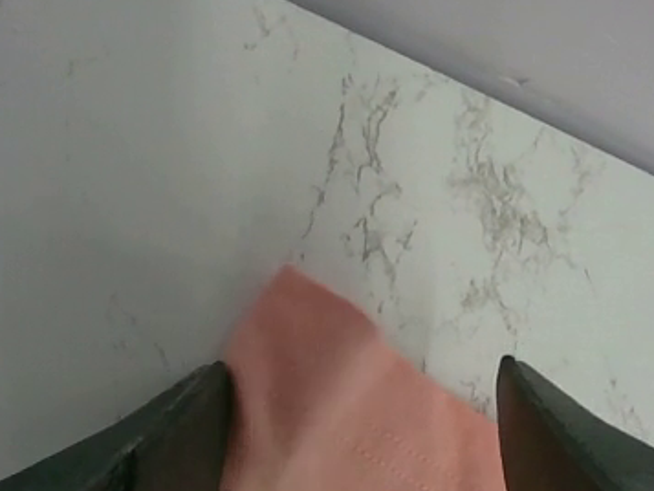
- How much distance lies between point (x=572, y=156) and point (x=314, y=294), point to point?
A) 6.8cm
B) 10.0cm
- B)
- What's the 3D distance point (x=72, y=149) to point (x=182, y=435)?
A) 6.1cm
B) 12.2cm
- A)
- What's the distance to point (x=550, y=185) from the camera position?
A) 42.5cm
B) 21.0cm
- B)
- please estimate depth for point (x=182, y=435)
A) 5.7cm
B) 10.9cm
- B)
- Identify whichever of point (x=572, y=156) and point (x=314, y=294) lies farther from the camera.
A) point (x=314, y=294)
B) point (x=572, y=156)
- B)
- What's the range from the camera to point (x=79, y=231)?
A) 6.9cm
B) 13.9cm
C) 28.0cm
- B)
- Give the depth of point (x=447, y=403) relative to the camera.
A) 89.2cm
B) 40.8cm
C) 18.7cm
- C)
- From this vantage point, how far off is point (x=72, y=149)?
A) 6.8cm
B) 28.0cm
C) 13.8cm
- C)
